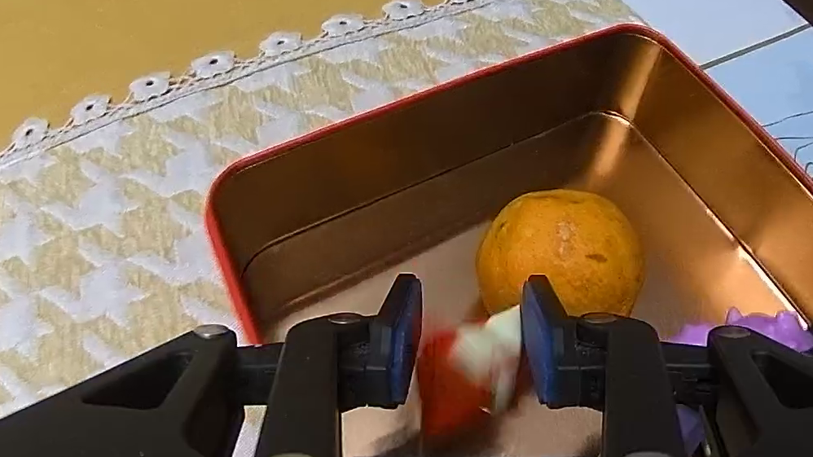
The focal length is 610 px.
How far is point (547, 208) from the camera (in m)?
0.180
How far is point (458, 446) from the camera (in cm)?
18.3
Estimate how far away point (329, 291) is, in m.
0.213
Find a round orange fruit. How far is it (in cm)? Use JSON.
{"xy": [574, 239], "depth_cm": 17.3}
